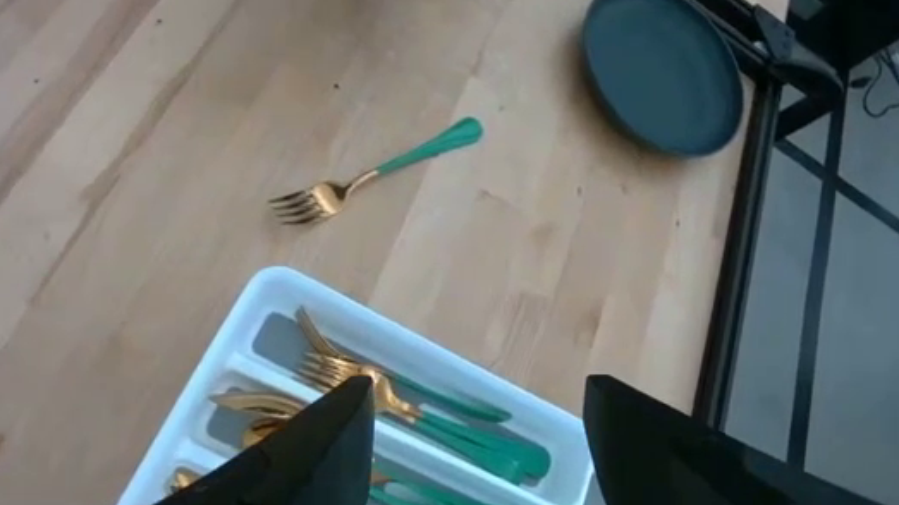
Input: How much up-down offset separates the slim green handle at (497, 462) from the TCP's approach line in the tool frame?
Output: Down: 0.190 m
Input: Does the direction the gripper faces take it within 0.05 m of the smooth green handle at (463, 134)? Reply YES or NO.
Output: YES
Input: What's the forward offset of the slim green handle at (497, 462) from the fingertips along the tool axis?
Output: Approximately 0.236 m
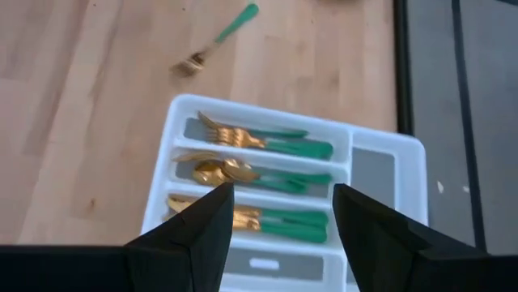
Input: How much up-down offset separates the smooth green handle at (308, 234) from the TCP's approach line in the tool frame?
Output: Down: 0.192 m
Input: What's the forward offset of the smooth green handle at (308, 234) from the fingertips along the tool axis?
Output: Approximately 0.212 m
